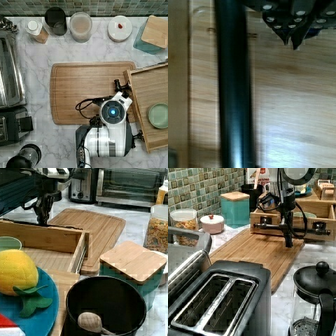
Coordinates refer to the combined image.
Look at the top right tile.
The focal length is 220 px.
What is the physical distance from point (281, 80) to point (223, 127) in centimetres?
9.1

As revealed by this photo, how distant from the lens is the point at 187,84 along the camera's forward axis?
0.642ft

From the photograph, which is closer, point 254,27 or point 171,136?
point 171,136

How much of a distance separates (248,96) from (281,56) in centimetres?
8.5

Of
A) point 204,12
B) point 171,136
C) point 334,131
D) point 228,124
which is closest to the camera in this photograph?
point 228,124

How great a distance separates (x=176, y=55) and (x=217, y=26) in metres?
0.06

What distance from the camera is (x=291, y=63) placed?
7.93 inches

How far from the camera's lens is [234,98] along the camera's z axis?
4.99 inches

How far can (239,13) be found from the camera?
137 millimetres

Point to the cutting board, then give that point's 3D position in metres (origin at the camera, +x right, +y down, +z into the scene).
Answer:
(322, 101), at (0.062, 0.016, 0.193)

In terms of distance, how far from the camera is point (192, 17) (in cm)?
21.5

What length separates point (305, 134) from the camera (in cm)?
18.9

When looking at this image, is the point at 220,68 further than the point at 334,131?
No

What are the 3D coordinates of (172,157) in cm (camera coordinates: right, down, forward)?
(-4.9, 4.6, 13.5)

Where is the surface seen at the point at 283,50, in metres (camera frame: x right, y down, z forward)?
(0.029, -0.031, 0.204)

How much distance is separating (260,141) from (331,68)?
3.63 inches

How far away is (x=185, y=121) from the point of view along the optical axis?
0.608 ft

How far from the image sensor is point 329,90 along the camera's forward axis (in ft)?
0.64
